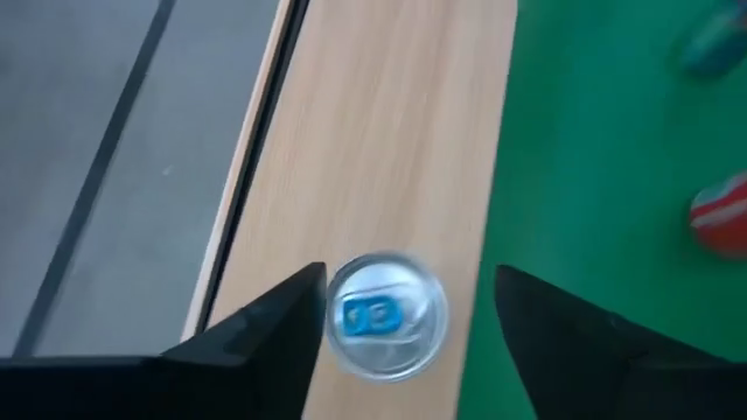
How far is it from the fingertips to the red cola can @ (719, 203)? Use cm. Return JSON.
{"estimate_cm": 29.4}

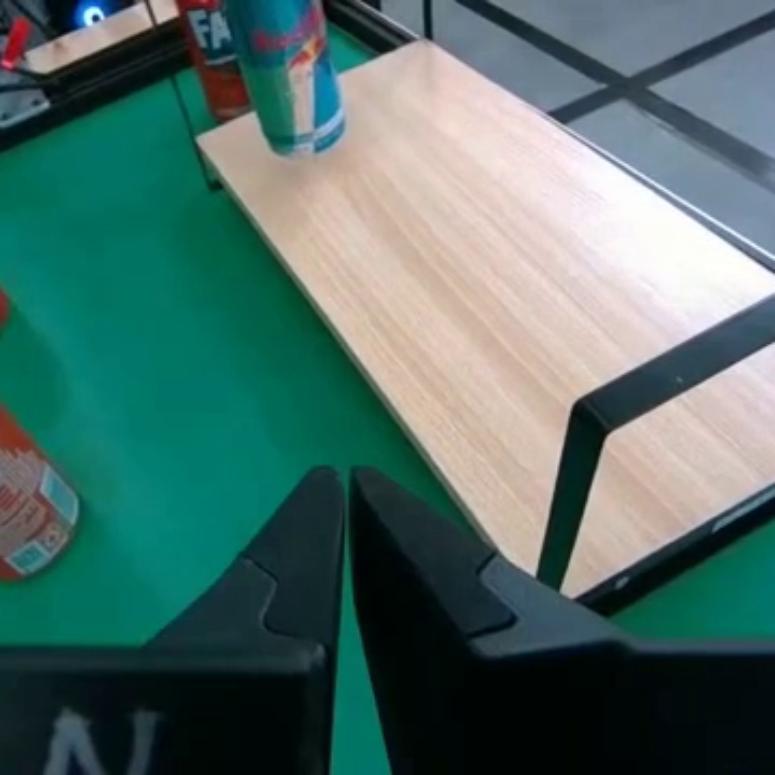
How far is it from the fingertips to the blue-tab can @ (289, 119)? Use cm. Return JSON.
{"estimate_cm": 35.0}

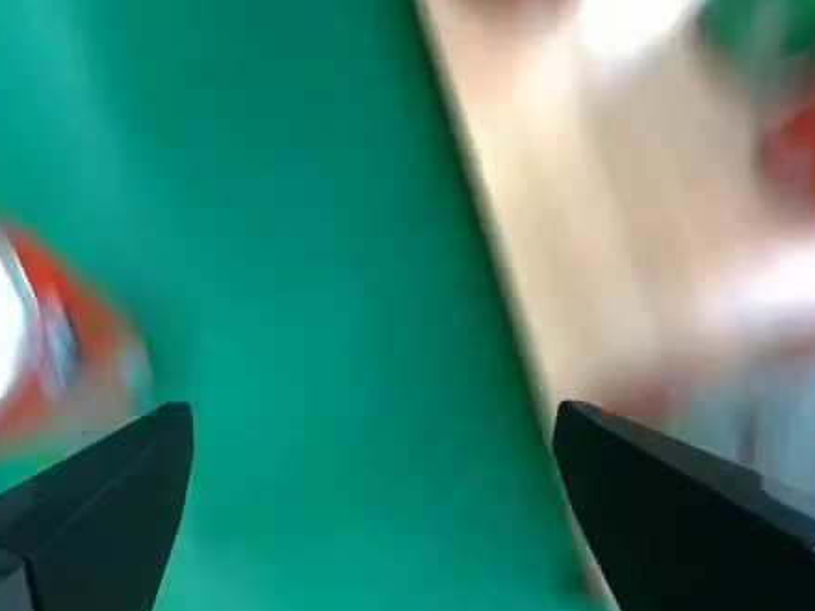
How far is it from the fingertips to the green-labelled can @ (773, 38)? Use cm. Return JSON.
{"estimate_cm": 26.1}

